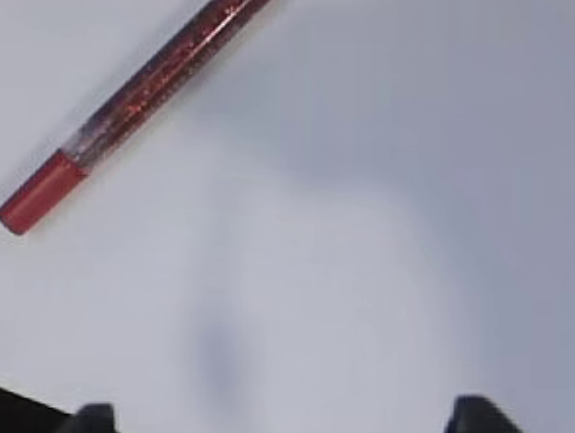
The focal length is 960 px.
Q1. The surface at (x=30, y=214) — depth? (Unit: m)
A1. The surface at (x=30, y=214) sits about 0.33 metres away.

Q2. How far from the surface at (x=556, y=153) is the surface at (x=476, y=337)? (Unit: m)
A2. It comes to 0.07 metres.

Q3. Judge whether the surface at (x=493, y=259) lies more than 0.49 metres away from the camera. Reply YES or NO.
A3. NO

